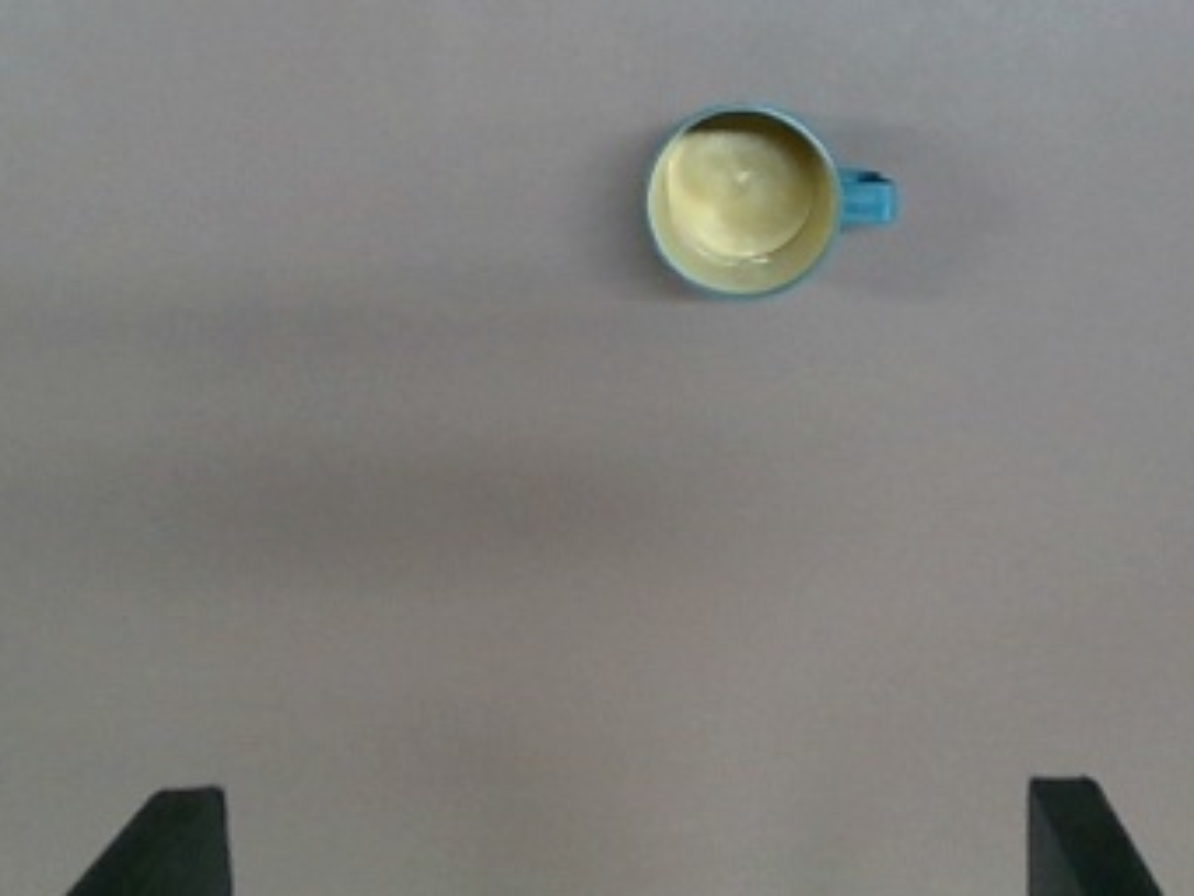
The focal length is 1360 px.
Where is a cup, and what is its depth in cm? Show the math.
Pixel: (754, 201)
Endpoints: (664, 149), (825, 255)
Span in the image = sqrt((825 - 664)**2 + (255 - 149)**2) = 193 px
Actual span ~ 9.2 cm
Depth = focal length * actual span / span in the image = 1360 * 9.2 / 193 = 64.8 cm
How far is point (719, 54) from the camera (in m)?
0.641
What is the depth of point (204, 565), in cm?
68.5
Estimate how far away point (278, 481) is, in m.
0.678
